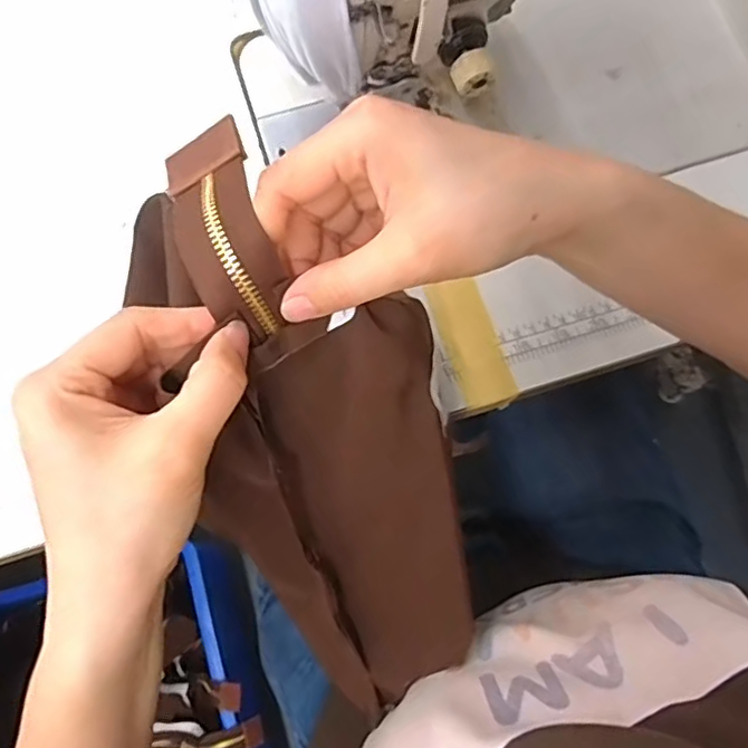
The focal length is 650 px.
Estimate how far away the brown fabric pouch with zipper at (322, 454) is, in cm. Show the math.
Opposite edges: (208, 128), (405, 693)
Real size ≈ 25.6 cm
Apparent size = √((405 - 208)² + (693 - 128)²) = 598 px
Depth = focal length · real size / apparent size = 650 · 25.6 / 598 = 27.8 cm
